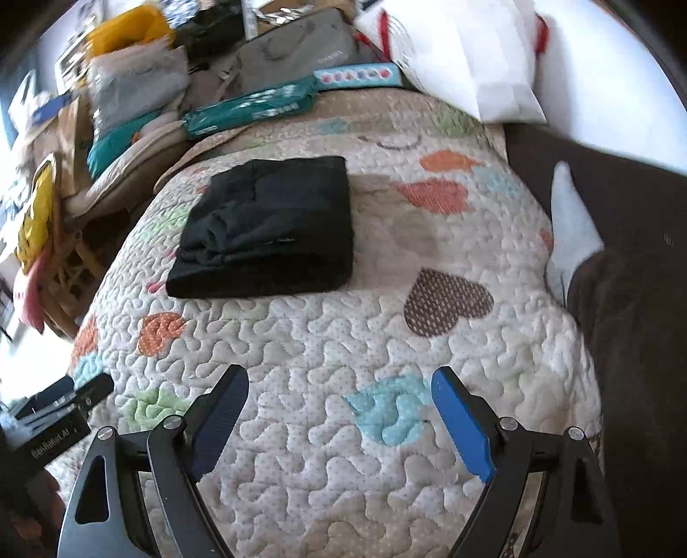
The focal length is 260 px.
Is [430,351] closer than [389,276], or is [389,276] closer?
[430,351]

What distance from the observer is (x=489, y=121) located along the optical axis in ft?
1.14

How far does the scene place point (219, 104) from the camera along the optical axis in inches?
19.33

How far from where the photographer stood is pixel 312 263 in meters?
0.22

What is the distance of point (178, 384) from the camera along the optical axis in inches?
7.08

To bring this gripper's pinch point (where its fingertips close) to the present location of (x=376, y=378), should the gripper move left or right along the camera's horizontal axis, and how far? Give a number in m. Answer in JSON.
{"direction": "right", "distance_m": 0.025}

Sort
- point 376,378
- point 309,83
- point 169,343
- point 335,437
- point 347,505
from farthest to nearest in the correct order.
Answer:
point 309,83, point 169,343, point 376,378, point 335,437, point 347,505

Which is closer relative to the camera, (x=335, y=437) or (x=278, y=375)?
(x=335, y=437)

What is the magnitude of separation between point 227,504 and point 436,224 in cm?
31.7

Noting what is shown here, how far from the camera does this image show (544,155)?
11.16 inches

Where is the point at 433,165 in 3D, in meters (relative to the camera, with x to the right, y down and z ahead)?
(0.141, -0.194, 0.343)

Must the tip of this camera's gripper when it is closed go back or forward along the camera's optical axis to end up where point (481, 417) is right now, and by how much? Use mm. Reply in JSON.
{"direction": "back", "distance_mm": 55}

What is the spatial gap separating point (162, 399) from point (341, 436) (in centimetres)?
14.8

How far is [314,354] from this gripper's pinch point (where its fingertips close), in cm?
7.0

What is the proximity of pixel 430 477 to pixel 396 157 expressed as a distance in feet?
1.34

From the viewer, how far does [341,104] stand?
18.47 inches

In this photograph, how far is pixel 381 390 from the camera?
173 millimetres

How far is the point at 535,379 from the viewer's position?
0.494ft

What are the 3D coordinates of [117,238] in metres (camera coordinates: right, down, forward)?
(-1.099, -0.284, 0.938)

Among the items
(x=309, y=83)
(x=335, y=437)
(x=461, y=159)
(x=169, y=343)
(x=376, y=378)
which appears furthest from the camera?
(x=309, y=83)

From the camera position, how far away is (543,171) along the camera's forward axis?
294 millimetres

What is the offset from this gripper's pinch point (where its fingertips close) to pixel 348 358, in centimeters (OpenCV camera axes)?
(0.5, 1.0, 6.2)

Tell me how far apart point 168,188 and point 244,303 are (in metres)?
0.39

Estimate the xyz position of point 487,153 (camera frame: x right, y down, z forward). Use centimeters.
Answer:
(28.2, -27.2, 39.1)

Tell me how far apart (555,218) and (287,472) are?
0.42m

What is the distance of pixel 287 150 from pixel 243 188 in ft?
0.73

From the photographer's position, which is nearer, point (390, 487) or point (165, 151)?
point (390, 487)
